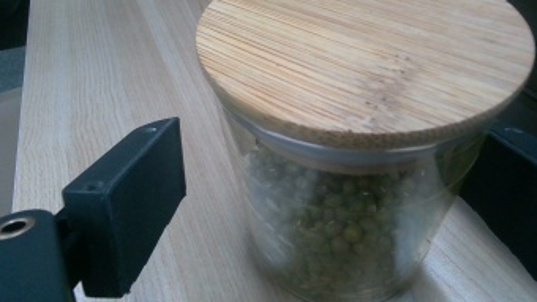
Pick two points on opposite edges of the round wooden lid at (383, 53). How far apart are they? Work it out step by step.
Actual size ≈ 8.8 cm
Edge pixels: (198, 53), (533, 53)
Size in the image = 533 - 198 = 335 px
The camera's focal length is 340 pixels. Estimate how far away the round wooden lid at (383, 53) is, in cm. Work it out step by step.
Distance from the camera = focal length · actual size / size in the image = 340 · 8.8 / 335 = 8.9 cm
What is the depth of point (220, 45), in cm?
9.8
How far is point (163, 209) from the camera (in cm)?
8.6
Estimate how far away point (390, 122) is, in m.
0.074
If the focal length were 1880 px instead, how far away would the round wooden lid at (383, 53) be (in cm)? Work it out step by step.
Distance from the camera = focal length · actual size / size in the image = 1880 · 8.8 / 335 = 49.4 cm
